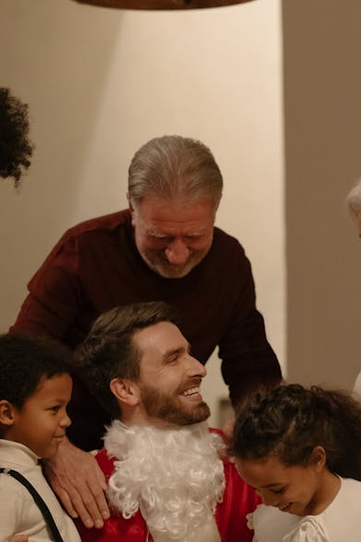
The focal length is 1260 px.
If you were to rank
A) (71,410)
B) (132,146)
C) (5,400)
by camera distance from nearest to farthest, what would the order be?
1. (5,400)
2. (71,410)
3. (132,146)

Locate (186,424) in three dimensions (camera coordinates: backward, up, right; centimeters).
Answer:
(-275, -34, 1)

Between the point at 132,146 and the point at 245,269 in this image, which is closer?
the point at 245,269

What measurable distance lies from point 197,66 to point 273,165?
2.27 feet

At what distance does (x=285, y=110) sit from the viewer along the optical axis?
5434 mm

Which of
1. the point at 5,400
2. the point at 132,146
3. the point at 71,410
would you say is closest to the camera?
the point at 5,400

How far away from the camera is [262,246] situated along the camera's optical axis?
6.89 meters

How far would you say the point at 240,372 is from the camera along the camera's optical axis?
3.39 meters

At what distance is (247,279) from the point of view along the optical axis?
3.42 m

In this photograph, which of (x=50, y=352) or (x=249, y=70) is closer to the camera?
(x=50, y=352)

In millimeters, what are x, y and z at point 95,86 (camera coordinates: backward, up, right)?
(-6652, 965, -443)

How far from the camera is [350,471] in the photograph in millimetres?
2611

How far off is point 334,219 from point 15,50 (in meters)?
1.88

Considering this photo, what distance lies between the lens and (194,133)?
6.94 m

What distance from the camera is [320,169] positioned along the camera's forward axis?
5.38 m

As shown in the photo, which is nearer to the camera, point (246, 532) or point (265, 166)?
point (246, 532)

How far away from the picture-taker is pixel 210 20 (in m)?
7.03

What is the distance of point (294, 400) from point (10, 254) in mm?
3754

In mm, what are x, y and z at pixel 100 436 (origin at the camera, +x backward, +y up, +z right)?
(-3085, -408, -197)

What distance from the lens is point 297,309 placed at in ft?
17.8

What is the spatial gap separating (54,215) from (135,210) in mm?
3310

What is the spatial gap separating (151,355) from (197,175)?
0.50 meters

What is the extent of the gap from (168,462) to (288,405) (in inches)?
12.6
